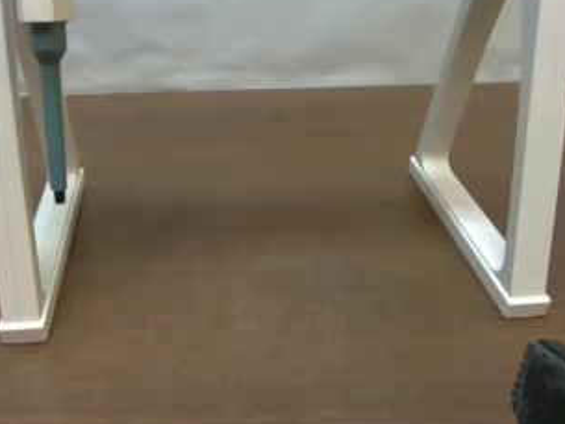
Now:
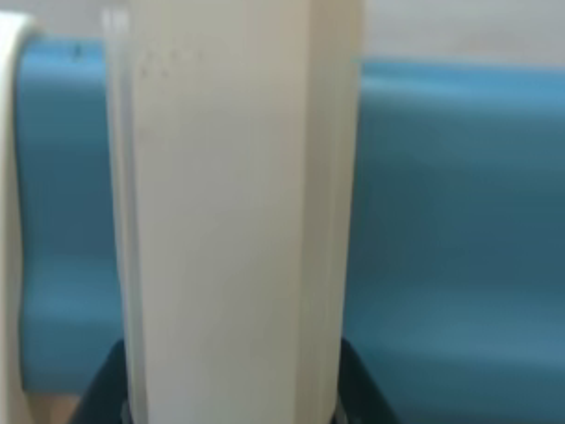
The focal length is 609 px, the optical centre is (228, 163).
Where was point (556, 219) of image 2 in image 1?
out of view
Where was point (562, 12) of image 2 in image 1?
out of view
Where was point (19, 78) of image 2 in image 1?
out of view
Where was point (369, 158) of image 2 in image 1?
out of view
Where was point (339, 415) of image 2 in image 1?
on the gripper
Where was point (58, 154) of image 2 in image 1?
out of view
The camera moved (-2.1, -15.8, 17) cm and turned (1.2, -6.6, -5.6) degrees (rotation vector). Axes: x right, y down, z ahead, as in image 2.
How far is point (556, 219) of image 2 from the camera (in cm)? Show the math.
Same point in image 1: out of view, so can't triangulate
Depth ≈ 9.8 cm
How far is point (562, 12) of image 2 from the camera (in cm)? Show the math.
Same point in image 1: out of view, so can't triangulate
Depth ≈ 36.2 cm
